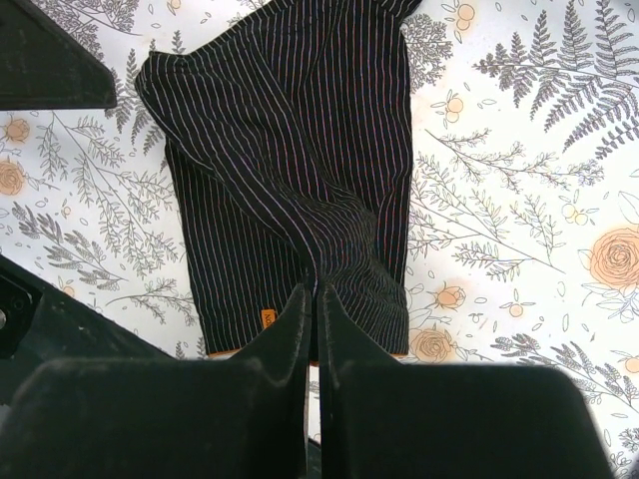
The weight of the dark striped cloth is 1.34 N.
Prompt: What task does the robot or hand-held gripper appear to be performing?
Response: It appears to be handling a piece of cloth, possibly to fold or unfold it.

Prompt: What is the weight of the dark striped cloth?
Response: The dark striped cloth weighs 1.34 N.

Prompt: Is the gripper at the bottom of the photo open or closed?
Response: Closed.

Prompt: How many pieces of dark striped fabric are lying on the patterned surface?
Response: There is one piece of dark striped fabric.

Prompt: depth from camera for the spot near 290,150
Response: 0.255 meters

